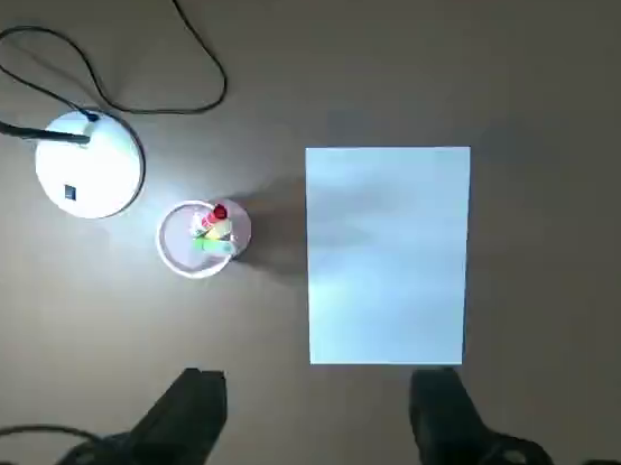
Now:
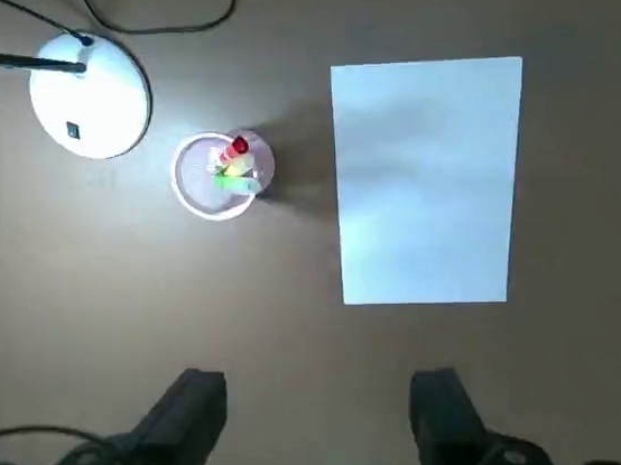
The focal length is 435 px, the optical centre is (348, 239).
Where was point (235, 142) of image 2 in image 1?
[216, 209]
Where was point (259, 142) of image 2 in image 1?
[238, 210]
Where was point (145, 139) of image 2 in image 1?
[135, 203]
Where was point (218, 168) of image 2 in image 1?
[199, 231]
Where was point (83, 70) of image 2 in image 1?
[87, 141]
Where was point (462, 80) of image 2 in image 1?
[419, 164]
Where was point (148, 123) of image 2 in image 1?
[140, 189]
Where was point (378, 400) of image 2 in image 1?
[340, 462]
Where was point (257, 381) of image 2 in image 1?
[222, 440]
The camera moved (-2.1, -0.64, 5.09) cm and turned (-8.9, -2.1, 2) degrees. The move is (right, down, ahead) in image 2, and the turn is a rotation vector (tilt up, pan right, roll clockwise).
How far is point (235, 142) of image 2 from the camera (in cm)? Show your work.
In image 1: (216, 209)
Lens distortion: small
Corrected for the turn = (216, 209) rotated by (8.9, 2.1, -2) degrees = (228, 145)
Disparity in x = 228 - 235 = -7 px, too small to triangulate
Depth ≈ 39.6 cm
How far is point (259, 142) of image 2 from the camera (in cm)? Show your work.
In image 1: (238, 210)
Lens distortion: small
Corrected for the turn = (238, 210) rotated by (8.9, 2.1, -2) degrees = (250, 145)
Disparity in x = 250 - 259 = -9 px, too small to triangulate
Depth ≈ 49.1 cm
